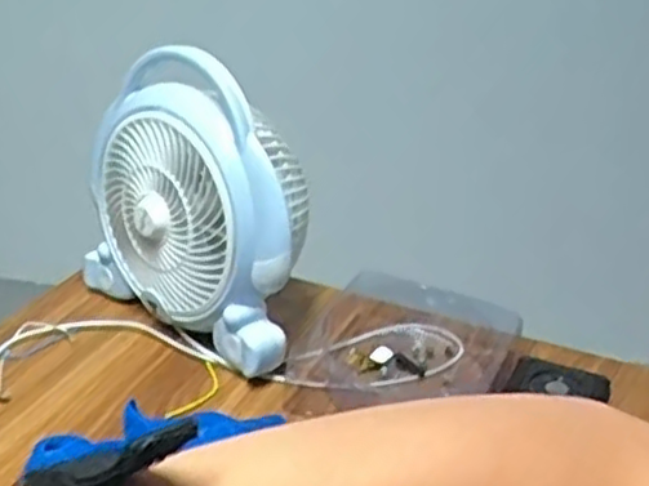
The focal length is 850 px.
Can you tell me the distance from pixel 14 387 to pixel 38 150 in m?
1.519

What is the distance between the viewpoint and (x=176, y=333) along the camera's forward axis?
0.803 metres

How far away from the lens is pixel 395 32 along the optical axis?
1114 millimetres

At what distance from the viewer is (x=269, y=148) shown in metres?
0.762

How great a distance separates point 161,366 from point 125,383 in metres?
0.038

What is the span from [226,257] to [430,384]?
20.9 cm

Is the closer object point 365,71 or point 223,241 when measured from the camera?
point 223,241

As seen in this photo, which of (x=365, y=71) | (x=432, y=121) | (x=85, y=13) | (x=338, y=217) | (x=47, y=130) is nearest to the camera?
(x=432, y=121)

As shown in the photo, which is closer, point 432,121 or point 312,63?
point 432,121

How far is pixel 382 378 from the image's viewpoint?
29.72 inches

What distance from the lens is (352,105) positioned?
4.258 feet

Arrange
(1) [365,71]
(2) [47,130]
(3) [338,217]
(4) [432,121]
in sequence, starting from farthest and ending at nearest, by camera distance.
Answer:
(2) [47,130], (3) [338,217], (1) [365,71], (4) [432,121]

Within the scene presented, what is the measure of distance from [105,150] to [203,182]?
0.435 feet

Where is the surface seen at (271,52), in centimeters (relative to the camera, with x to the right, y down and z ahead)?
(-8.7, -31.5, 139.3)

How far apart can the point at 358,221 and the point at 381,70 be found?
267mm

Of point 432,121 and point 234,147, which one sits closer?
point 234,147

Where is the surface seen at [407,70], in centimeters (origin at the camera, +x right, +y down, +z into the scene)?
(11.1, -23.2, 113.3)

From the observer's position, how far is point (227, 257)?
72.6 centimetres

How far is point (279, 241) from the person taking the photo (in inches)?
27.86

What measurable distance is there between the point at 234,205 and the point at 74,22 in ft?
4.263

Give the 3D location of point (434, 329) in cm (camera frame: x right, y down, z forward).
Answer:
(10.5, 8.3, 81.3)

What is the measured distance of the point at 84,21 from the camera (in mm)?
1814

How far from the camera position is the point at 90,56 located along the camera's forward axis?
186.8cm
